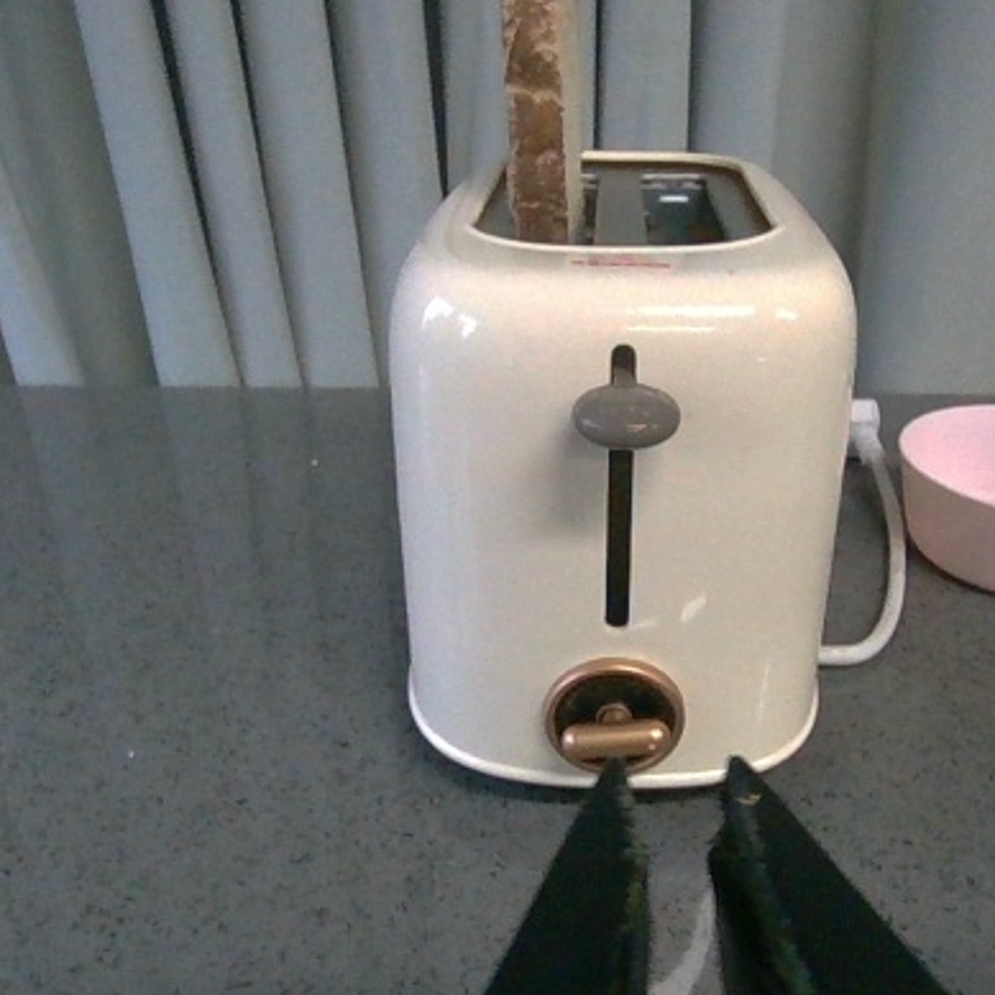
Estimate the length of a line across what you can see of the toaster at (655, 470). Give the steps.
Real size ≈ 11.7 cm
Edges: (397, 470), (840, 470)
Size in pixels = 840 - 397 = 443 px
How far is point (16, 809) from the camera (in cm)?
31.3
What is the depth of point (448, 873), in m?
0.291
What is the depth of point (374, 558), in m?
0.448
